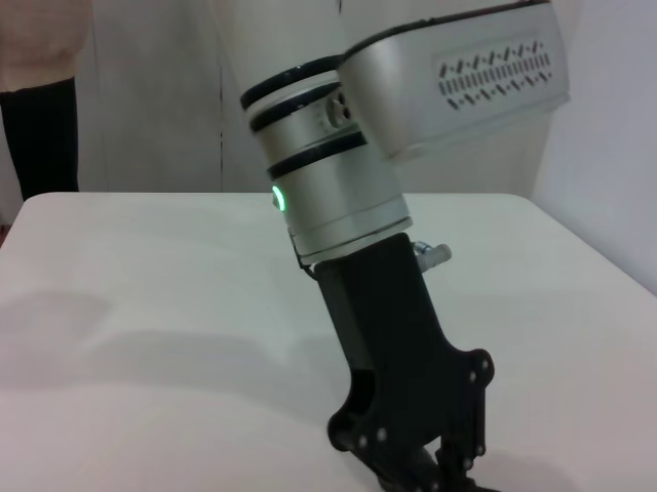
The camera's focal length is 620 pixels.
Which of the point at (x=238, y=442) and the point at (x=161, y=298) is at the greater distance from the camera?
The point at (x=161, y=298)
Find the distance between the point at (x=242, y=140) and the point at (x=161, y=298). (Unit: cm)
114.7 cm
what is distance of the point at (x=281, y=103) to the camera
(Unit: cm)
26.5 cm
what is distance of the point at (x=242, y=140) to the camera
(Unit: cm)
159.0 cm
